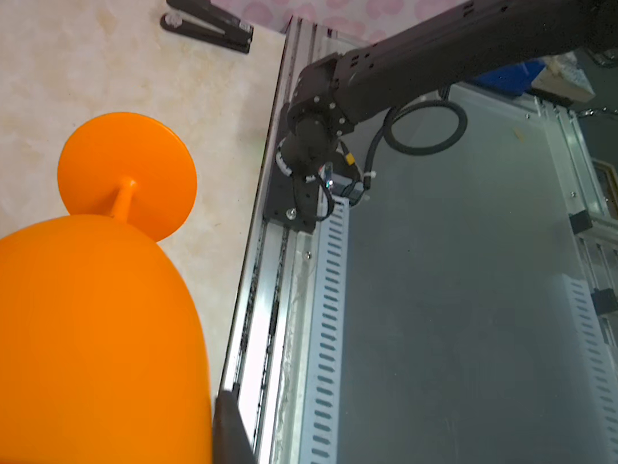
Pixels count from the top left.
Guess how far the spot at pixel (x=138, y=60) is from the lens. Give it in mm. 512 mm.
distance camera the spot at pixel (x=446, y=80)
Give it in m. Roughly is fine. 0.38 m.
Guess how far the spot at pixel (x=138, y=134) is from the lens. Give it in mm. 133 mm.
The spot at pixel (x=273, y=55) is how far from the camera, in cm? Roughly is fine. 64 cm.
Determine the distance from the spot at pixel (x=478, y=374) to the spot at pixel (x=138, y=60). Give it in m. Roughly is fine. 0.60 m.
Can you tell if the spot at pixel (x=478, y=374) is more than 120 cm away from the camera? No.
